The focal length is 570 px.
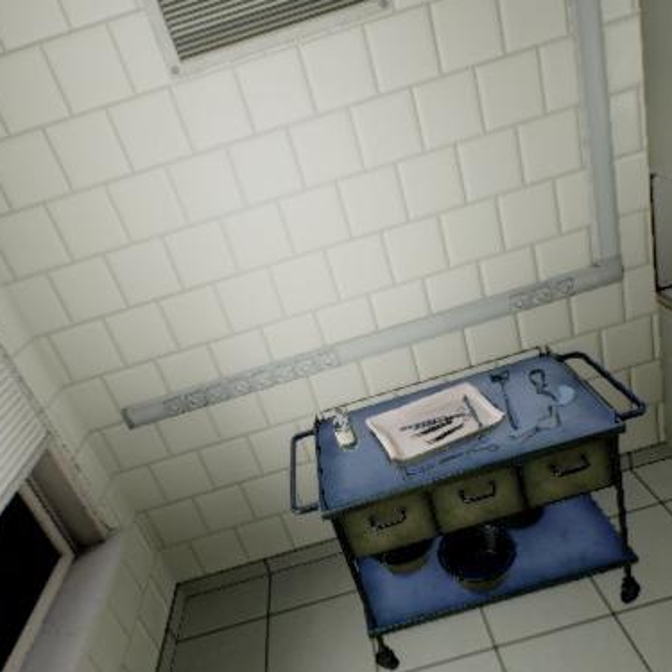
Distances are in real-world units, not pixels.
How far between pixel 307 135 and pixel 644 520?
7.58 ft

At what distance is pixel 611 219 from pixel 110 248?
2104 mm

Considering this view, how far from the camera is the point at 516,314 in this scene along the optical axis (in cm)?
262

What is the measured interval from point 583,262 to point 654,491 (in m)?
1.23

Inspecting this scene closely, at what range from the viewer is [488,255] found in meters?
2.51

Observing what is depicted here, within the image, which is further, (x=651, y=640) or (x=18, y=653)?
(x=651, y=640)

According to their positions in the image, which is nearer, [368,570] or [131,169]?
[131,169]

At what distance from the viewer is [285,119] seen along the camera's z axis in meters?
2.26

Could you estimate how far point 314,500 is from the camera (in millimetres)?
2919

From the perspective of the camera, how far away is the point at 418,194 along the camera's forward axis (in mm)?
2394

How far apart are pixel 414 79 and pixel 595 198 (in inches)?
35.4

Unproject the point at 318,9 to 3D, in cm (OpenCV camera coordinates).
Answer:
(-6, -116, 212)

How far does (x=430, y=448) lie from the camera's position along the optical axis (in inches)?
82.9

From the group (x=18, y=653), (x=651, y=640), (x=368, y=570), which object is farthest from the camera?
(x=368, y=570)

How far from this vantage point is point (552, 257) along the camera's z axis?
253 centimetres

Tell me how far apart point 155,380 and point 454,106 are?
172 centimetres

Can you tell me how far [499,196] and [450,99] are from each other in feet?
1.43

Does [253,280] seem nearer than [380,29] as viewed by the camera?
No

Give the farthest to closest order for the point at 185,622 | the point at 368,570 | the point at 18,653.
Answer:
1. the point at 185,622
2. the point at 368,570
3. the point at 18,653

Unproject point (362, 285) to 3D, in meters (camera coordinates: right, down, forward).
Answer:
(0.12, -0.21, 2.52)

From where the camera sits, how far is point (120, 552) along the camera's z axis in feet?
7.89

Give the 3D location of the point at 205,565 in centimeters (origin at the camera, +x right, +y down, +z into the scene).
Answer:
(-70, 123, 302)

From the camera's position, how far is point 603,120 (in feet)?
7.54
